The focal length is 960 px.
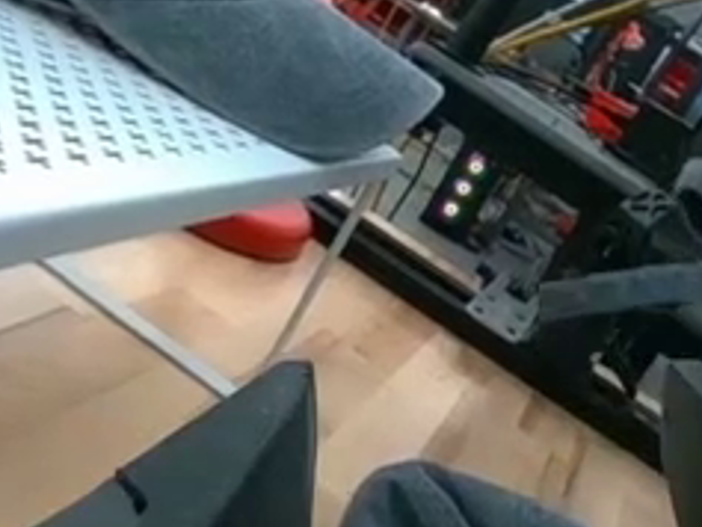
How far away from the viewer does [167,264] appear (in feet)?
1.995

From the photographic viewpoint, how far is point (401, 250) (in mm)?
850

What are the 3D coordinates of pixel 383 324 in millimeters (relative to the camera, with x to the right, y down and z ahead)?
(26, 46, 730)

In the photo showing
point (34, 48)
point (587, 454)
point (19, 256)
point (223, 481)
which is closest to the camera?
point (223, 481)

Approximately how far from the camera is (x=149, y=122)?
0.294 metres

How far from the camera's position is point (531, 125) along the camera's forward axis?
3.455 feet

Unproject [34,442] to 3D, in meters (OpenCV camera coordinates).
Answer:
(-0.116, 0.066, 0.363)

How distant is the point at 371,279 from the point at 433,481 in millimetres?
419

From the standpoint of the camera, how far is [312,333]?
25.40 inches

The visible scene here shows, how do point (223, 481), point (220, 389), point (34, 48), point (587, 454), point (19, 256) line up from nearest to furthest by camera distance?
1. point (223, 481)
2. point (19, 256)
3. point (34, 48)
4. point (220, 389)
5. point (587, 454)

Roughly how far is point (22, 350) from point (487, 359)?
417mm

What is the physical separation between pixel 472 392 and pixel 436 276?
0.532 feet

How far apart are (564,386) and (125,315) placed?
15.49 inches

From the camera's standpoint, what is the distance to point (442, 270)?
84.6 centimetres

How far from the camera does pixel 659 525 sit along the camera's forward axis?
25.47 inches

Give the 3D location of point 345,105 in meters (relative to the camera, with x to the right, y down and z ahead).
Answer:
(-0.002, -0.060, 0.361)

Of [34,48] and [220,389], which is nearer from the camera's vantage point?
[34,48]

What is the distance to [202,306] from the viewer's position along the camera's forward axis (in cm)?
58.2

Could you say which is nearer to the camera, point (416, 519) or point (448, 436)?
point (416, 519)

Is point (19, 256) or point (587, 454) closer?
point (19, 256)

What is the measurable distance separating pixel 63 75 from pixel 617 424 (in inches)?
23.02

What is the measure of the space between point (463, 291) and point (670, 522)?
0.264 meters

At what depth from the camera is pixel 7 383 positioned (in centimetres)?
40.6
